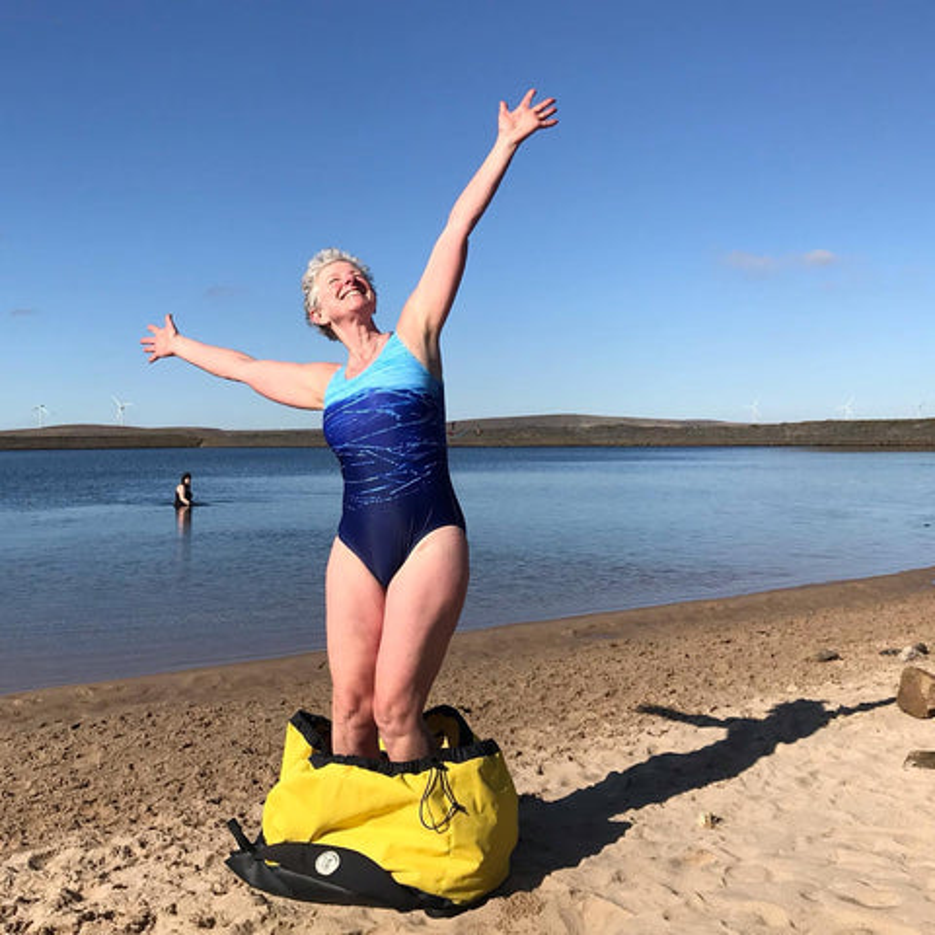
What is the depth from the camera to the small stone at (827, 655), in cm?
875.0
